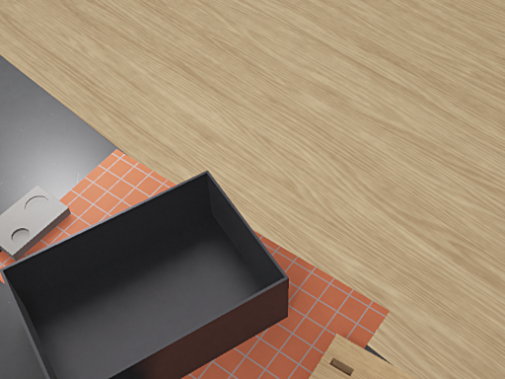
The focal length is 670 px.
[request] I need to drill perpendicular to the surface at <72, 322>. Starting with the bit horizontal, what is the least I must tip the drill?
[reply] 90°
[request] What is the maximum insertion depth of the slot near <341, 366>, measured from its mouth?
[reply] 1 inch
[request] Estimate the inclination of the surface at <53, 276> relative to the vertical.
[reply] 0°
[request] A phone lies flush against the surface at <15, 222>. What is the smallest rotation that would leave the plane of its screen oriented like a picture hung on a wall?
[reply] 90°
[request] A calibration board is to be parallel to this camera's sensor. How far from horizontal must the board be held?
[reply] 38°
